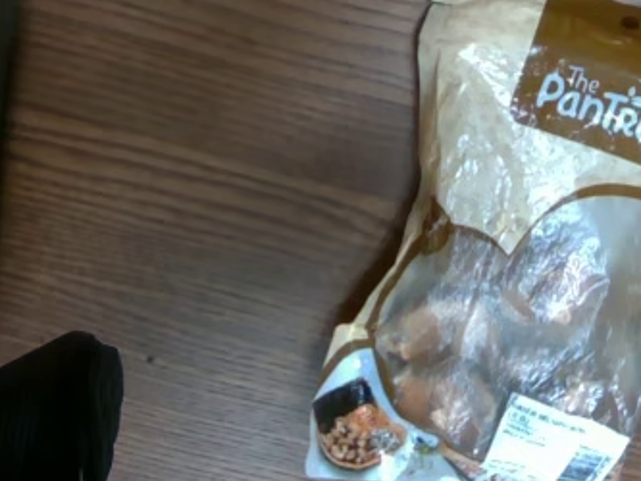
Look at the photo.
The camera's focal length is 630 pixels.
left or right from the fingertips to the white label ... Right
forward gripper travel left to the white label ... 3.9in
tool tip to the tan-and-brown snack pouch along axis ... 5.6in
